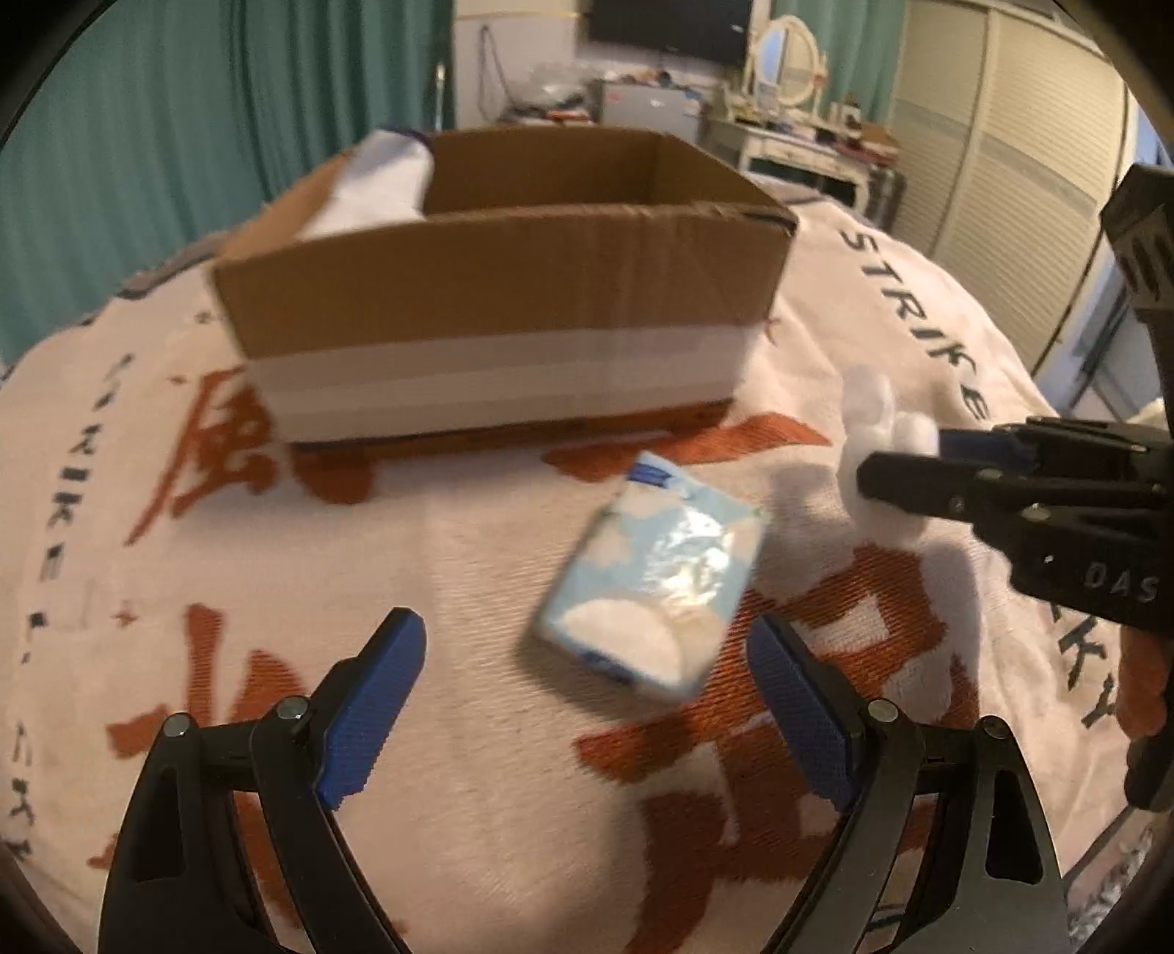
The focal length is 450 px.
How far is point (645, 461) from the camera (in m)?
0.156
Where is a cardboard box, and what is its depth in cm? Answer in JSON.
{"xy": [507, 309], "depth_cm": 13.7}
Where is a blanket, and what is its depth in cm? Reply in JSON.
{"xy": [456, 557], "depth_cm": 16.4}
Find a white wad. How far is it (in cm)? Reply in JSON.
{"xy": [869, 422], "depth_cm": 13.2}
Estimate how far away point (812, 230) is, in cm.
34.9
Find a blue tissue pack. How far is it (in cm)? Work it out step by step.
Location: (650, 579)
Edges: (583, 539), (732, 618)
Size in the image = sqrt((732 - 583)**2 + (618 - 539)**2) = 169 px
Physical size ~ 5.2 cm
Depth = focal length * physical size / size in the image = 450 * 5.2 / 169 = 13.8 cm
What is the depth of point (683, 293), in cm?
14.5
